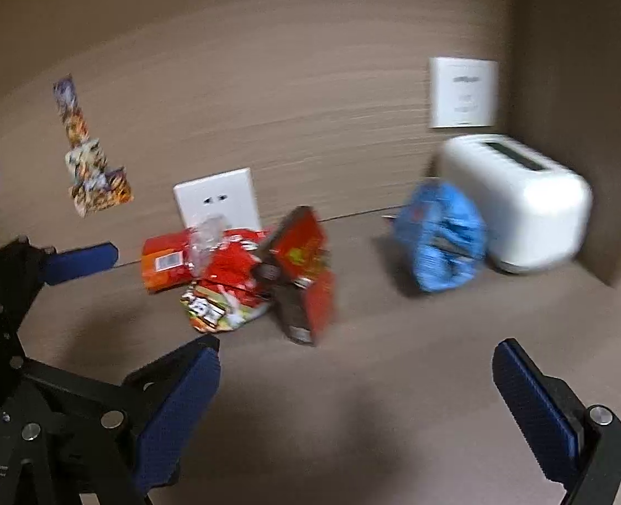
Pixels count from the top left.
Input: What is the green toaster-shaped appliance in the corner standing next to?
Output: The appliance in the corner is white, not green, and it stands next to a blue package.
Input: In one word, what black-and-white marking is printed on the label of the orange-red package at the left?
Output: barcode
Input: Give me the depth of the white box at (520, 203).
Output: 25.4 cm
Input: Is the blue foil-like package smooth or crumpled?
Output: crumpled
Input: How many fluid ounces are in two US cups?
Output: Two US cups hold 16 US fluid ounces.
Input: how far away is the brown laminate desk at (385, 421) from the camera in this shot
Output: 20.7 cm
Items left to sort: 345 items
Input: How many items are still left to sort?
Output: There are 345 items left to sort.
